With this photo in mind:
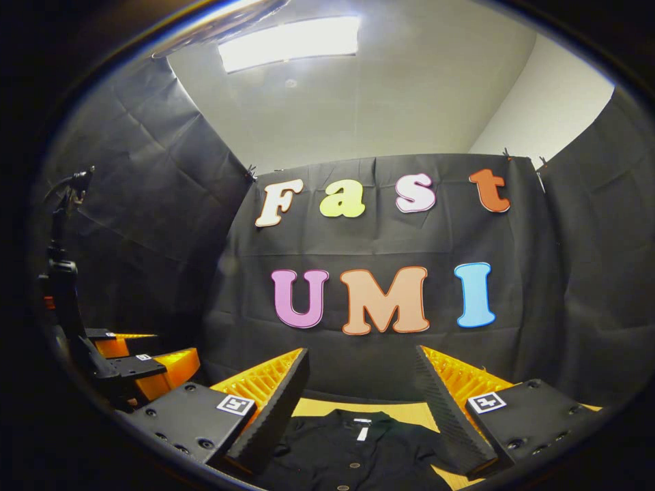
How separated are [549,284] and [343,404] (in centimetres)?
106.0

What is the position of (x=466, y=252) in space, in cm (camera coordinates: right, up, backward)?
(57.0, -2.1, -80.5)

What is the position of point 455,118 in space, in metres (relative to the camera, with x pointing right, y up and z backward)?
(1.230, 1.544, -1.705)

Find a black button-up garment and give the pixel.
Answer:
(348, 453)

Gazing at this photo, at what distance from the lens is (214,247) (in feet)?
3.662

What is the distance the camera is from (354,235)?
1028 mm

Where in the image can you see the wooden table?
(403, 411)

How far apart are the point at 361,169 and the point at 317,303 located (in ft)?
2.724

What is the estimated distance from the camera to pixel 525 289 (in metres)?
0.633

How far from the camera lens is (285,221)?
3.933 ft

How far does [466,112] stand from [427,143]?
68.3cm

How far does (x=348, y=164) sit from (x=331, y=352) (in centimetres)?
112.3

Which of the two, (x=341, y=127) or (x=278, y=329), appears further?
(x=341, y=127)

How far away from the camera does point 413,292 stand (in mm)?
824

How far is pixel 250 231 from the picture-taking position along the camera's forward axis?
4.168ft

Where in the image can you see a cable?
[55,187]

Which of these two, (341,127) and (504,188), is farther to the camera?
(341,127)

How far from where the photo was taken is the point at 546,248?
2.114 ft

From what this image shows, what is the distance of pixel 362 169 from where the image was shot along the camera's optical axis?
117.9 centimetres
